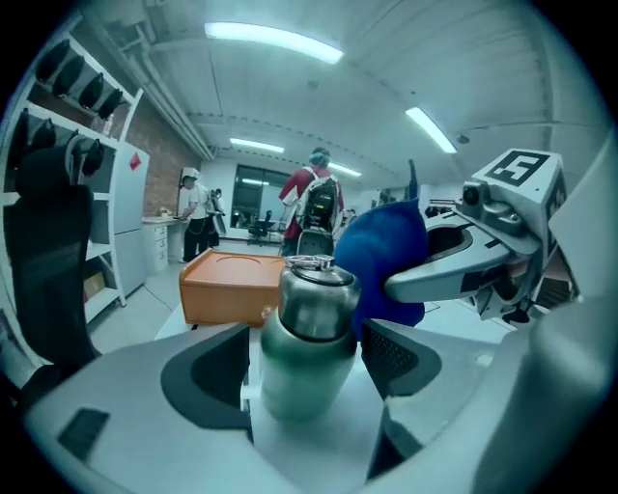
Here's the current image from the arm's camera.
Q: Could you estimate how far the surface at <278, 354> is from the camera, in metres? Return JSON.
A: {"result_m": 0.076}
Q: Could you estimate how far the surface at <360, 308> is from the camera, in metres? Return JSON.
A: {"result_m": 0.116}
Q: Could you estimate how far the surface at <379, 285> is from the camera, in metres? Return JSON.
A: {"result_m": 0.108}
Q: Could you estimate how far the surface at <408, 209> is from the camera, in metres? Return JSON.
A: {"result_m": 0.099}
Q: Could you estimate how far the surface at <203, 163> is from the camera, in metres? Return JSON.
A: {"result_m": 3.550}
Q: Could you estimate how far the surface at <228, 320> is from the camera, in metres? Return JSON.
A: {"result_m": 0.187}
